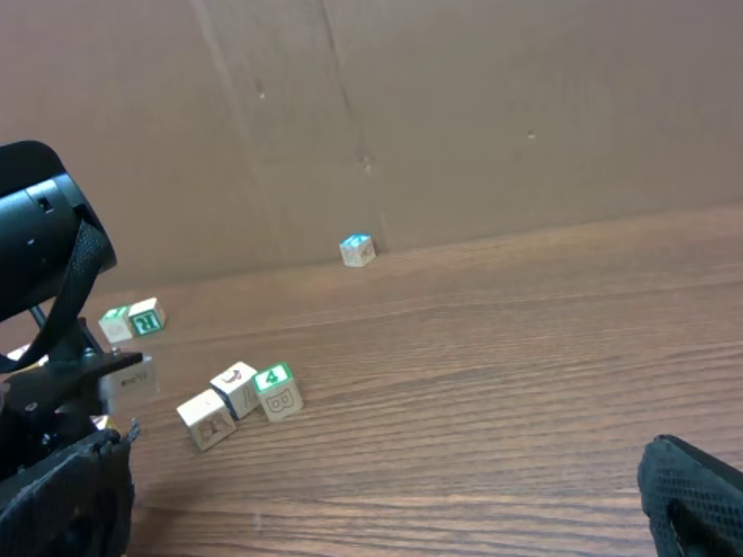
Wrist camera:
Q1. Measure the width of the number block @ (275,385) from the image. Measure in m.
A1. ~0.028 meters

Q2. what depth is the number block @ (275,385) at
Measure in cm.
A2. ~39.5 centimeters

